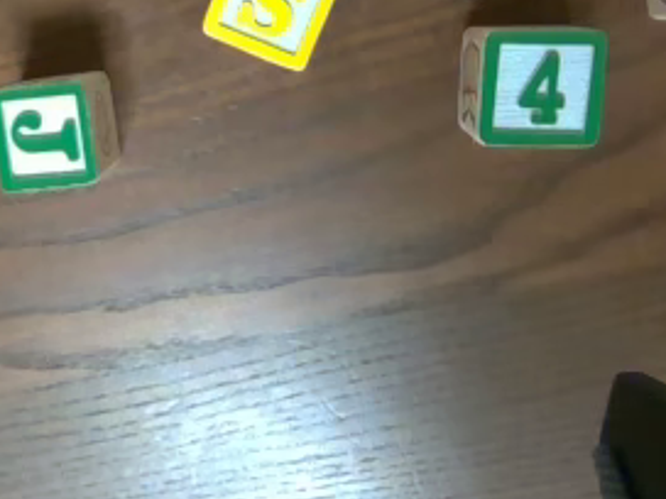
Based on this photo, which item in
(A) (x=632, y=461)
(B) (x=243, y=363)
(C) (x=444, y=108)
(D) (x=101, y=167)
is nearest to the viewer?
(A) (x=632, y=461)

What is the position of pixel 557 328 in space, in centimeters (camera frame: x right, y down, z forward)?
(6.7, 2.4, 26.9)

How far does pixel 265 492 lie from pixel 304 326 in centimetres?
6.4

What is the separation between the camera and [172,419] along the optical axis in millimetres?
276

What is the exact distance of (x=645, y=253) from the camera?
10.33 inches

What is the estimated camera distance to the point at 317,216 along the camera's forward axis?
25.5cm

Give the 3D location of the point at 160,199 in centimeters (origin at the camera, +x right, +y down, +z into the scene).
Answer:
(-5.6, -1.6, 25.2)

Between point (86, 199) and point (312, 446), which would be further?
point (312, 446)

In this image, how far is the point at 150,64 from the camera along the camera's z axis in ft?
0.783

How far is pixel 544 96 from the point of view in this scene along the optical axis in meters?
0.217

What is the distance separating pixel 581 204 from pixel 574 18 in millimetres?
55

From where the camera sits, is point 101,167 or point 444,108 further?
point 444,108

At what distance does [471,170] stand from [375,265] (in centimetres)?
4.1

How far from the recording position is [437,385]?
0.898ft

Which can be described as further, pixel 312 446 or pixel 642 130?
pixel 312 446

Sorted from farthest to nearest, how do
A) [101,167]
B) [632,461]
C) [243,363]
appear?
[243,363] > [101,167] > [632,461]

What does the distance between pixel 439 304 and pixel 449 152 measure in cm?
4.9

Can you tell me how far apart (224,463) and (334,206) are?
99 millimetres

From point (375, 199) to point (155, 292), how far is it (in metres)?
0.078

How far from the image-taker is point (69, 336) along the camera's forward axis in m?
0.266

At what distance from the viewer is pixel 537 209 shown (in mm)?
257

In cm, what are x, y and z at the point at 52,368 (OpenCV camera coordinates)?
(-9.7, 4.2, 26.9)

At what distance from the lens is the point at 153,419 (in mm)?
276
